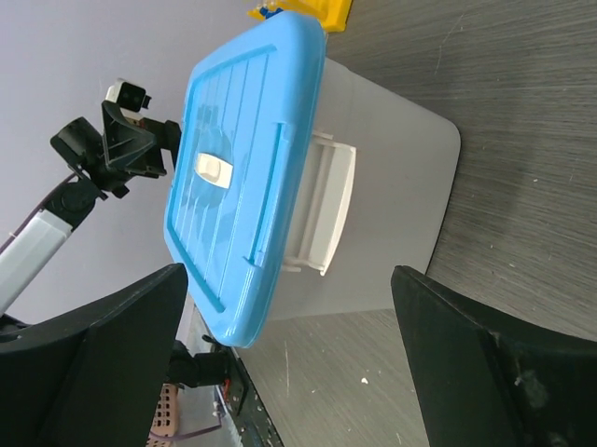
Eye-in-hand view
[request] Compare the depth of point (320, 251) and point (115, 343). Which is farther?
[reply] point (320, 251)
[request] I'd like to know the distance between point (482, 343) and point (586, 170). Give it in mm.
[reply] 227
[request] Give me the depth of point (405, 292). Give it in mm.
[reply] 130
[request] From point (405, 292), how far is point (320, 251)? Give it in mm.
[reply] 117
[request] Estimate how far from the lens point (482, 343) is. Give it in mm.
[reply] 77
